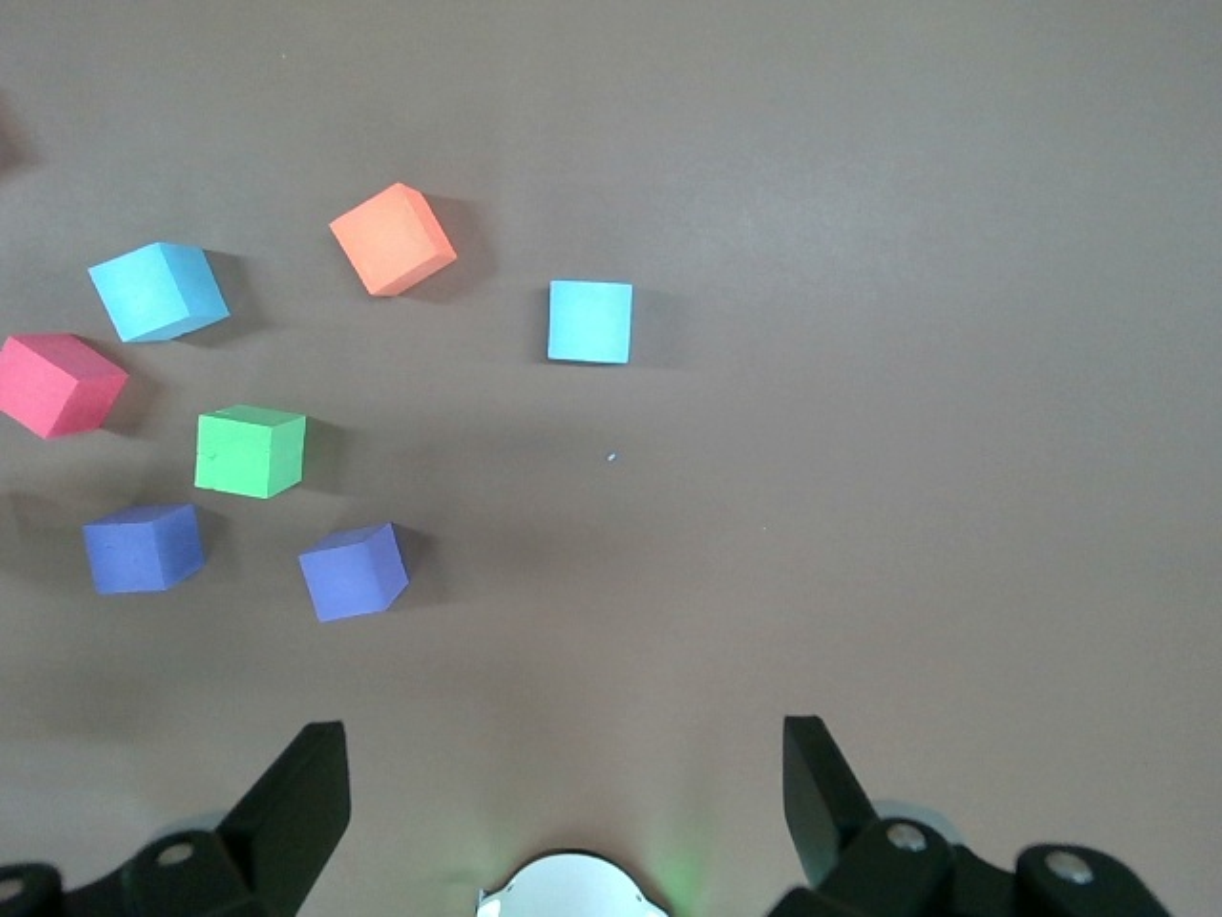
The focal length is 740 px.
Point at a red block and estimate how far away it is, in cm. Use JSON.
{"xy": [62, 386], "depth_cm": 57.8}
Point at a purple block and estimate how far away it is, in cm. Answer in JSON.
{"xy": [354, 568], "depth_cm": 59.6}
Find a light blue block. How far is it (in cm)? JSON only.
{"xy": [592, 310], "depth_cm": 55.2}
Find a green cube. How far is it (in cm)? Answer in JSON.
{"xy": [252, 447], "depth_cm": 58.1}
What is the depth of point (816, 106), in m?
0.57
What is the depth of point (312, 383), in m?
0.63
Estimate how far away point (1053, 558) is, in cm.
63.6
